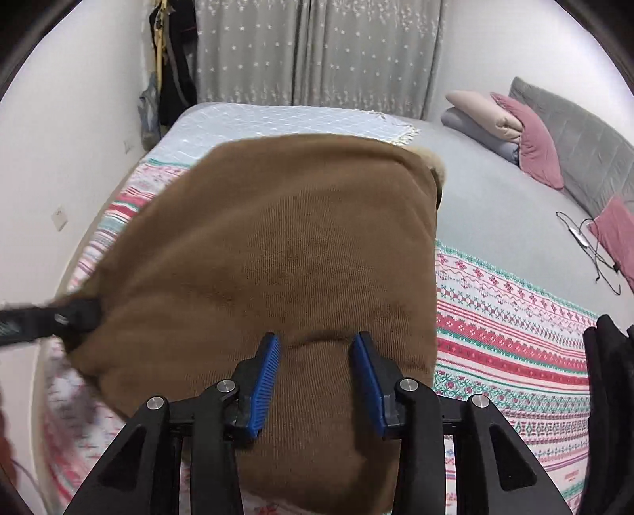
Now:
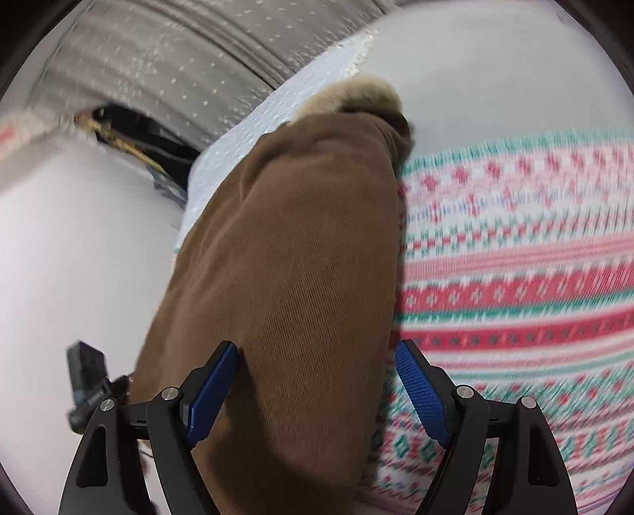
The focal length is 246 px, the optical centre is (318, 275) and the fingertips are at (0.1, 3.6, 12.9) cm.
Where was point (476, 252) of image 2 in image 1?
[462, 306]
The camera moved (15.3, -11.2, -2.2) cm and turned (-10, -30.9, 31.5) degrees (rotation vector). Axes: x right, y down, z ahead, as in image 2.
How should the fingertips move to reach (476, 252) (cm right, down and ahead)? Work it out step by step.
In image 1: (462, 306)
Lens distortion: too large to triangulate
Depth by eye ≈ 15.4 cm
Right of the camera ≈ 11.6 cm
Down from the camera ≈ -1.8 cm
From the fingertips = (right, down, depth) - fingertips = (11.6, -1.8, 15.4) - (0.1, 3.6, 12.9) = (11.5, -5.4, 2.5) cm
Would closing now pinch that exact spot? no
